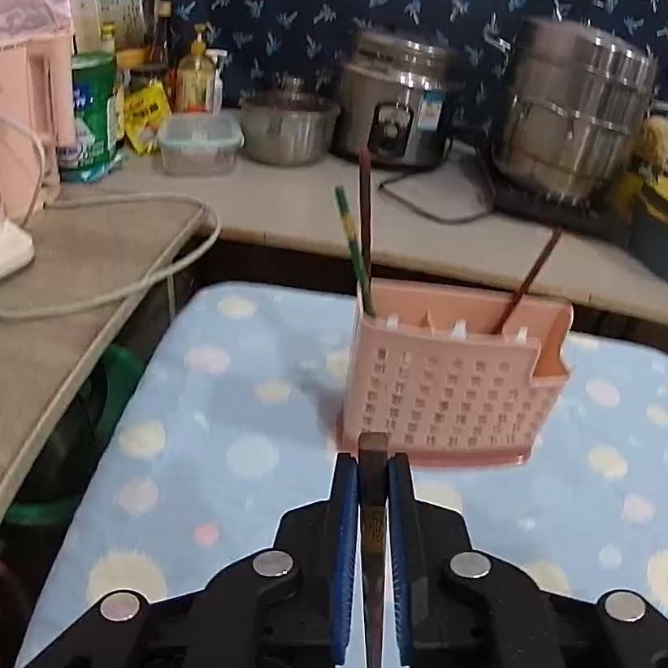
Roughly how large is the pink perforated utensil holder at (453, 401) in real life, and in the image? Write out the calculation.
Real size ≈ 15.6 cm
Edges: (446, 464), (468, 289)
Size in pixels = sqrt((468 - 446)^2 + (464 - 289)^2) = 176 px
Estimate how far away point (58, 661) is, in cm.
5.0
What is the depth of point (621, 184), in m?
0.94
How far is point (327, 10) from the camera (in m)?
0.97
